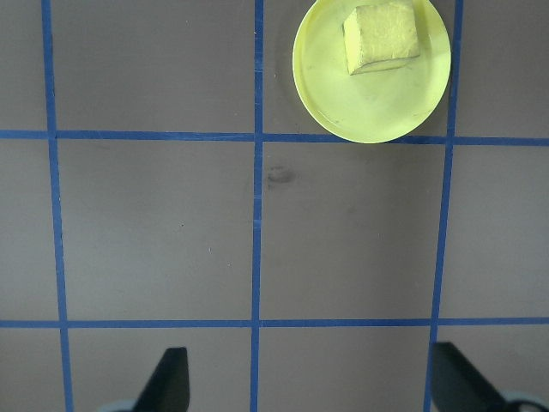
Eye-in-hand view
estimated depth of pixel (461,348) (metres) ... 0.543
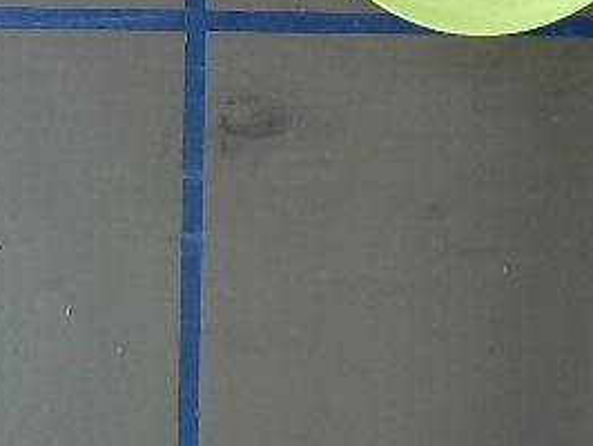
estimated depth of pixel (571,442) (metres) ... 0.540
